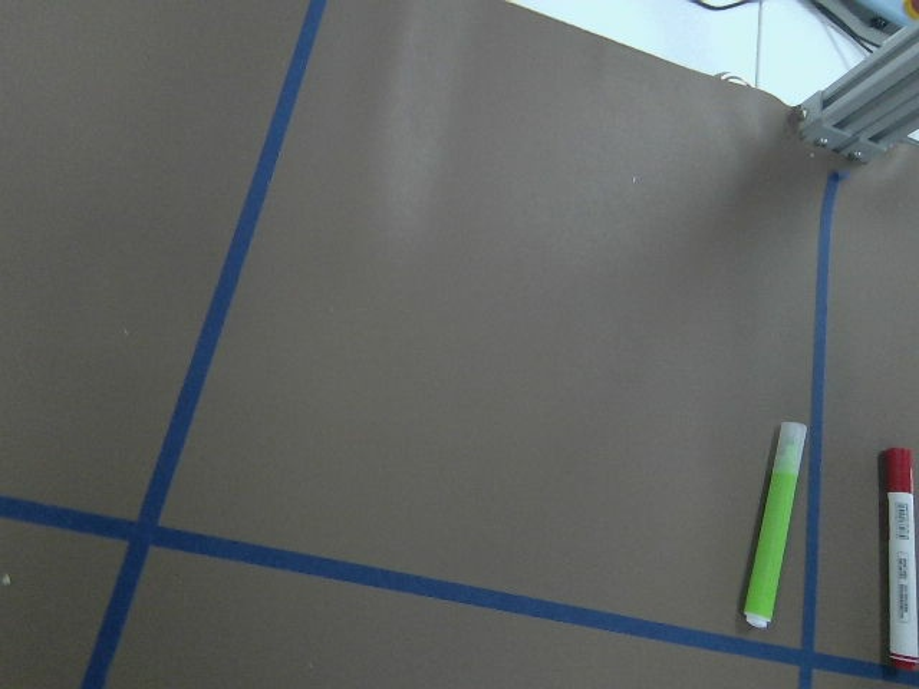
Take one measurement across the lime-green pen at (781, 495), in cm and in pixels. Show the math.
Physical size ≈ 13.3 cm
Edge pixels: (755, 627), (796, 423)
Size in the image = sqrt((796 - 755)^2 + (627 - 423)^2) = 208 px
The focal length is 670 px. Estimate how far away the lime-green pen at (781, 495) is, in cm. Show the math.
Distance from the camera = focal length * physical size / size in the image = 670 * 13.3 / 208 = 42.8 cm
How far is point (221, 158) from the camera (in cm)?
37.9
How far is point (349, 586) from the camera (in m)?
0.356
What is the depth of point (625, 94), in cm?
45.5
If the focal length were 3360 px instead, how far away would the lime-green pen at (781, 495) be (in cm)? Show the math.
Distance from the camera = focal length * physical size / size in the image = 3360 * 13.3 / 208 = 214.8 cm
